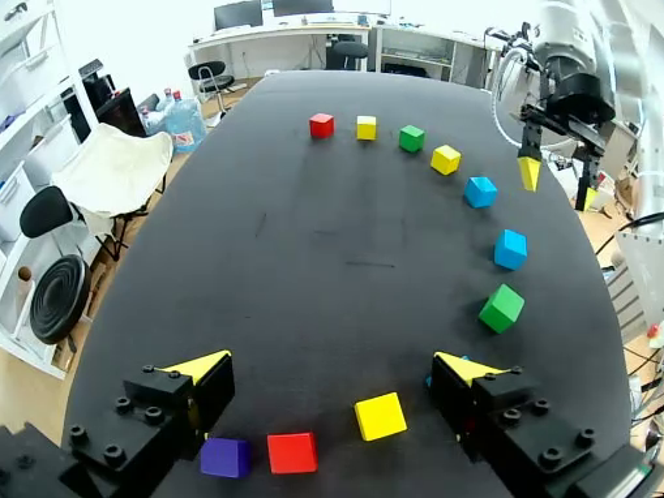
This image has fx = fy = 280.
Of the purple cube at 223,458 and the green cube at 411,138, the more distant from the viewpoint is the green cube.
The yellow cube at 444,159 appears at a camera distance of 35.6 centimetres.
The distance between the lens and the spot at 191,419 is 6.3 centimetres.
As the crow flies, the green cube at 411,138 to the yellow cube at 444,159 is 6.6 centimetres.
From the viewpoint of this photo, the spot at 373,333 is 23.4 centimetres away.
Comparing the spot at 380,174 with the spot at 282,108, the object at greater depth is the spot at 282,108.
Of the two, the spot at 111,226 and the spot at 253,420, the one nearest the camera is the spot at 253,420.
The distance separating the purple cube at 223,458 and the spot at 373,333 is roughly 16.4 centimetres.
